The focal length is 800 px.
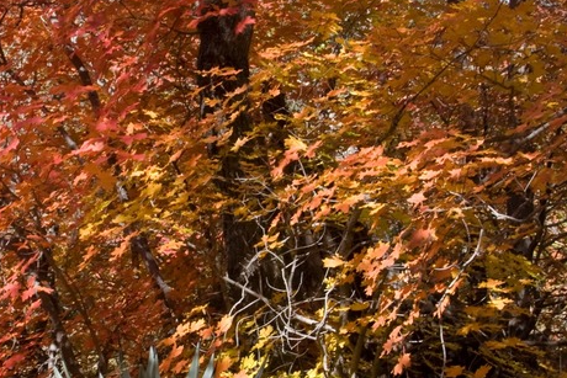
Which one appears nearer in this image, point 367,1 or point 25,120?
point 25,120

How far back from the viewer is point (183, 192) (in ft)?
13.3

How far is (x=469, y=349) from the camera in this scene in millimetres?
4506

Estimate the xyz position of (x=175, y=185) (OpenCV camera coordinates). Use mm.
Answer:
(-542, -19, 4002)

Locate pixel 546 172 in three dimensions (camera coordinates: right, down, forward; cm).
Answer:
(116, -7, 381)

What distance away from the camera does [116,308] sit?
4.97m

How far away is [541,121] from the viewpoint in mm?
4063

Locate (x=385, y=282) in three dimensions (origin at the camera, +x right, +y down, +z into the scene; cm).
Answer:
(48, 45, 398)

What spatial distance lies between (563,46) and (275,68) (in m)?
1.52

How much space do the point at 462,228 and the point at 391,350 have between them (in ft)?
2.25

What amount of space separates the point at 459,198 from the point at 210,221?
148cm

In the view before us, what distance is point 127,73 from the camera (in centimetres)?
392

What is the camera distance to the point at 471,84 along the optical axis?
13.4 feet

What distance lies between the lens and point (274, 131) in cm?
435

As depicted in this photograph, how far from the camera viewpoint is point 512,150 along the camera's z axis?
4.36 metres

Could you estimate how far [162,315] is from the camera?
484 cm

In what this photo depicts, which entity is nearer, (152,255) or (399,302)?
(399,302)

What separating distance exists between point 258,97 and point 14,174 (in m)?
1.44

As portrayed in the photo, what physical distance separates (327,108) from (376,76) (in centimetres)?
86

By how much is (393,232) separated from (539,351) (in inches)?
40.9

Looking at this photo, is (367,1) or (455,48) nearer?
(455,48)
